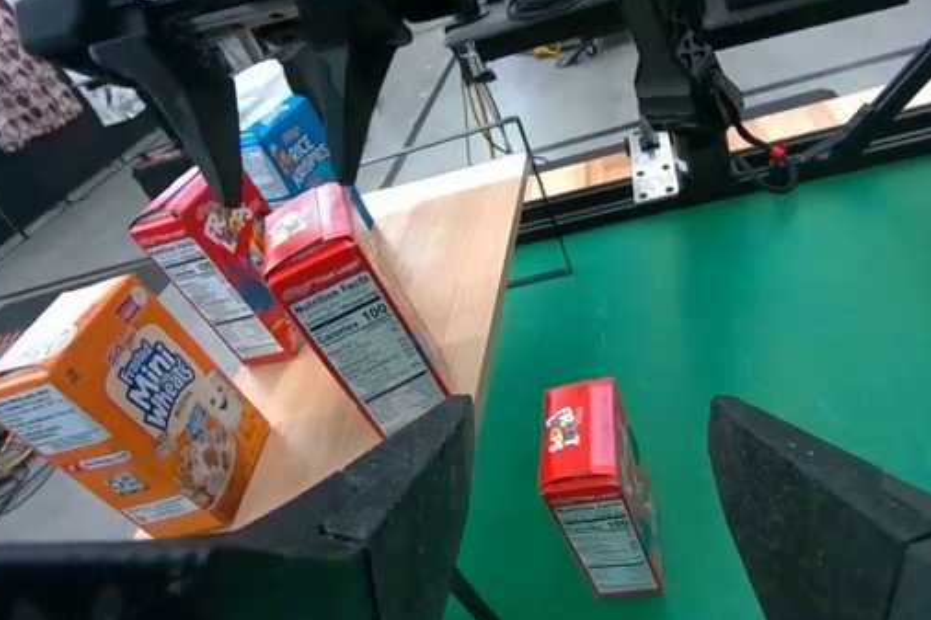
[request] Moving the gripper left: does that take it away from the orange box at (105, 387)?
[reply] No.
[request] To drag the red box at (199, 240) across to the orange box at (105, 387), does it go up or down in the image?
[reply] Down.
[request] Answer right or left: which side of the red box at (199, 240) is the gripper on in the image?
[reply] Right.
